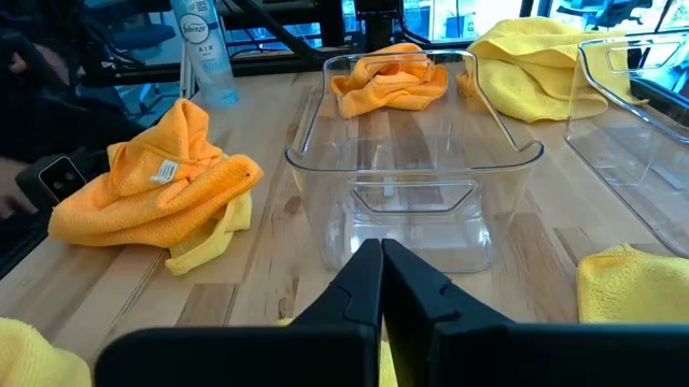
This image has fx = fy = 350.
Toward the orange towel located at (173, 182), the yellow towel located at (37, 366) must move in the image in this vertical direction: up.
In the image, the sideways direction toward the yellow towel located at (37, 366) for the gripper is left.
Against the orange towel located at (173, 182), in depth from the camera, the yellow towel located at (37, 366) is closer.
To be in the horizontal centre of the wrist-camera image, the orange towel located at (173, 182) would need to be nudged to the right.
